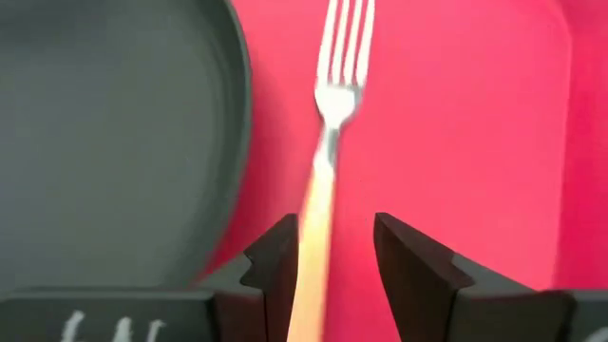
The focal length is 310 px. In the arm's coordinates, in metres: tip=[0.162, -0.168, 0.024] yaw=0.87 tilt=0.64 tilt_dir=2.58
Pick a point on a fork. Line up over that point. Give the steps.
Fork: pixel (323, 180)
Going straight down, the gripper lands at: (335, 230)
Error right in the image ≈ -0.005 m
Error up in the image ≈ 0.022 m
Image right, in the arm's axes = (cos(yaw), sin(yaw)) = (cos(0.87), sin(0.87)) = (0.645, 0.764)
Image up, in the arm's axes = (-sin(yaw), cos(yaw)) = (-0.764, 0.645)
Move = error right × image right + error up × image up = -0.005 × (0.645, 0.764) + 0.022 × (-0.764, 0.645) = (-0.020, 0.010) m
Target = tip + move = (0.162, -0.168) + (-0.020, 0.010) = (0.142, -0.158) m
Length of the move = √((-0.020)² + 0.010²) = 0.022 m
Lined up to begin with (within 0.02 m)? 0.022 ≥ 0.02, so no
